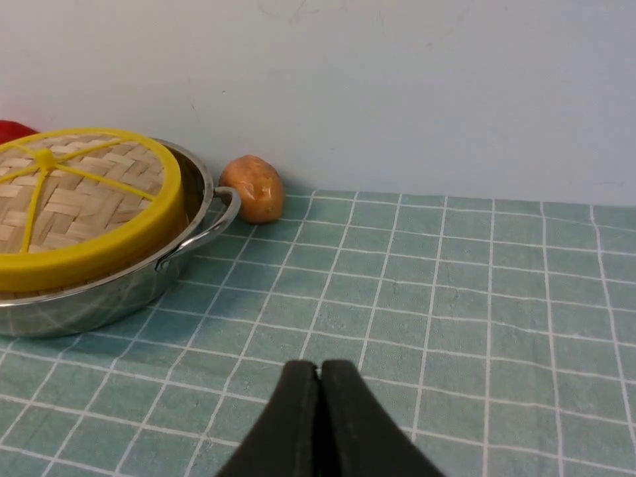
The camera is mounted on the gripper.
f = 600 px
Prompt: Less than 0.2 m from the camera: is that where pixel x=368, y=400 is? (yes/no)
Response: yes

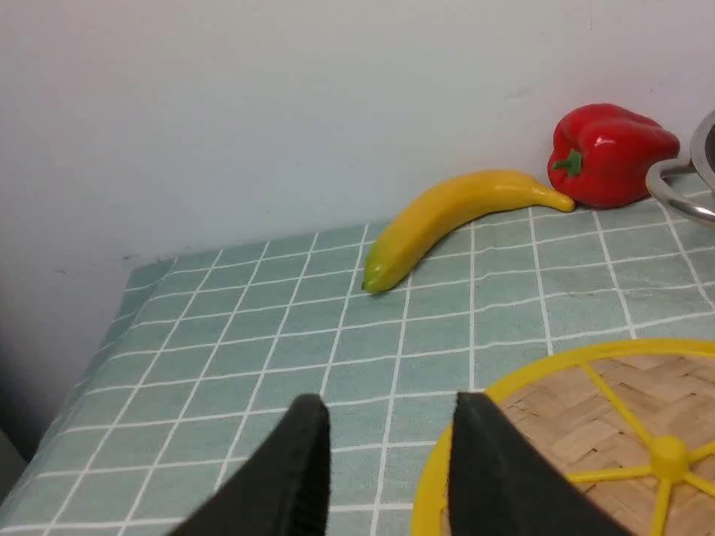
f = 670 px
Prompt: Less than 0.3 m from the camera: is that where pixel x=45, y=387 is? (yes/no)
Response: no

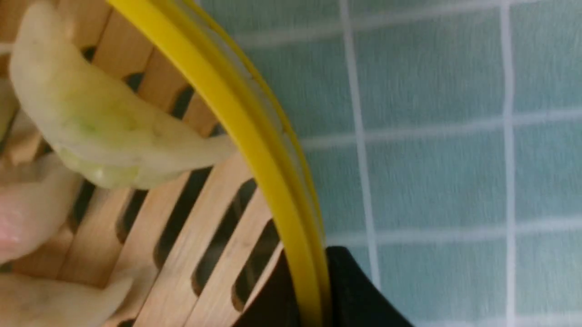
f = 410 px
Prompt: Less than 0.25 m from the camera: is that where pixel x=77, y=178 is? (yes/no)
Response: yes

